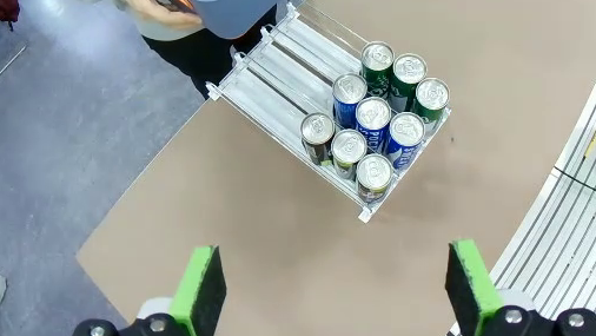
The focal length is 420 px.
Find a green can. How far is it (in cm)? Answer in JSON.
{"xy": [377, 57], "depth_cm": 64.2}
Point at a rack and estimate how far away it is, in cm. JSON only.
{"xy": [280, 83], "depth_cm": 78.4}
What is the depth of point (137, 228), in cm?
69.6
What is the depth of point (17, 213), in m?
1.58
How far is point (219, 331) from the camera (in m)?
0.63
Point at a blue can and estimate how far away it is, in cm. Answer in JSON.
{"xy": [406, 127], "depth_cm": 59.7}
